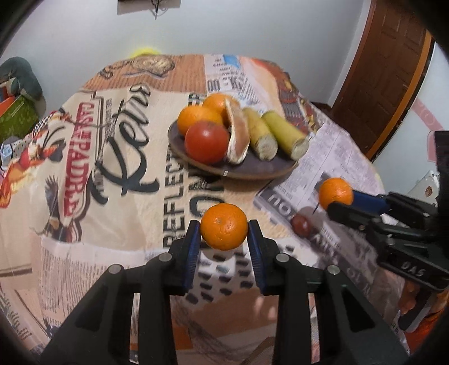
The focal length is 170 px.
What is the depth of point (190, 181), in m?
0.197
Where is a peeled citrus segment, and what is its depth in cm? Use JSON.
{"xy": [238, 135], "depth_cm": 21.1}
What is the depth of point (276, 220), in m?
0.184
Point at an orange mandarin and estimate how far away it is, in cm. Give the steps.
Pixel: (224, 226)
Endpoints: (224, 202), (224, 250)
Apparent size = 250 - 202 = 48 px
True size ≈ 3.3 cm
Depth = focal length * true size / apparent size = 170 * 3.3 / 48 = 11.7 cm
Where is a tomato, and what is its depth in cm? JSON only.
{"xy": [207, 142], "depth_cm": 17.1}
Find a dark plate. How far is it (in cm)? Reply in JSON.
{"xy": [252, 167], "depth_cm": 22.0}
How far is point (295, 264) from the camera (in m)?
0.071
